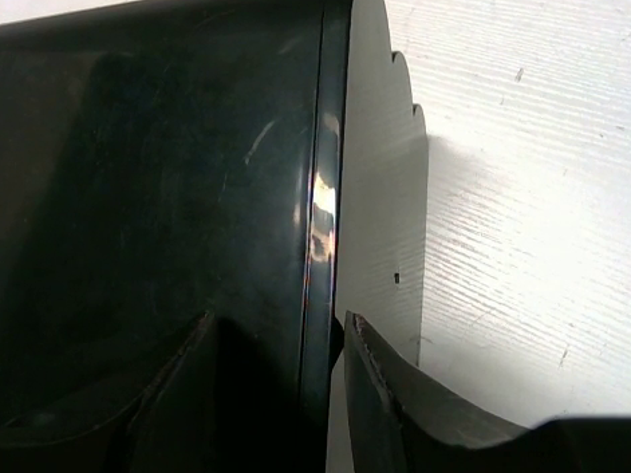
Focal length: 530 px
Q: I want to know how far pixel 407,237 is from the camera.
A: Close to 25.1 cm.
Q: I'm wondering how far pixel 189,341 is from pixel 359,274.
A: About 6.4 cm, straight-line.
Q: Please tell me the depth of pixel 421,402 as seen from the camera.
A: 8.4 cm or so.
Q: Verify: pixel 260,231 has smaller depth from the camera than pixel 189,341.
A: No.
Q: distance pixel 421,402 and pixel 570,228
A: Just about 24.3 cm.
